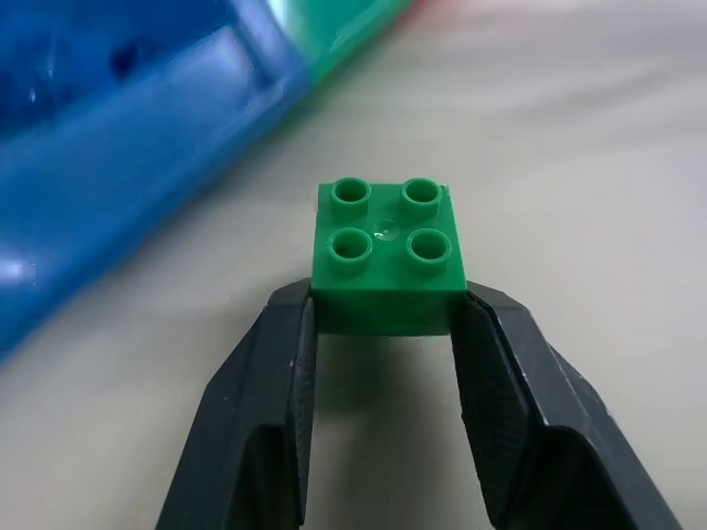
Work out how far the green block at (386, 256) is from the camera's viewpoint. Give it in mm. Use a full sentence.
The green block at (386, 256) sits 93mm from the camera.
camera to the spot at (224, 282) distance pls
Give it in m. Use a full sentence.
Measured from the camera, the spot at (224, 282) is 0.111m away.
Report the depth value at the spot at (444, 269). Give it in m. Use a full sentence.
The distance between the lens and the spot at (444, 269) is 0.090m.
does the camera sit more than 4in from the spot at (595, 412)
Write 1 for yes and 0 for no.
0
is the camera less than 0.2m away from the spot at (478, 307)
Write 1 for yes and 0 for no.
1
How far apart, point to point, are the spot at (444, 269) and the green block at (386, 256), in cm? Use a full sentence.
Going straight from the spot at (444, 269) to the green block at (386, 256) covers 1.3cm.
